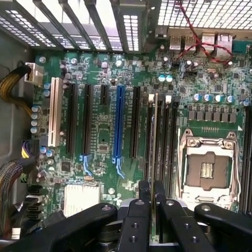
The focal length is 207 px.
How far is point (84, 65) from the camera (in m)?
0.27
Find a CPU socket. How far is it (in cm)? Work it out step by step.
Location: (208, 168)
Endpoints: (184, 169), (237, 168)
Size in pixels = √((237 − 184)² + (169 − 168)²) = 53 px
True size ≈ 6.8 cm
Distance = focal length × true size / size in pixels = 207 × 6.8 / 53 = 26.6 cm
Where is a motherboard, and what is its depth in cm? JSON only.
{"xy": [103, 136], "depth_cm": 26.9}
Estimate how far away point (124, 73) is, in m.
0.27
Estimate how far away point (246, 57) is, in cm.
26.1
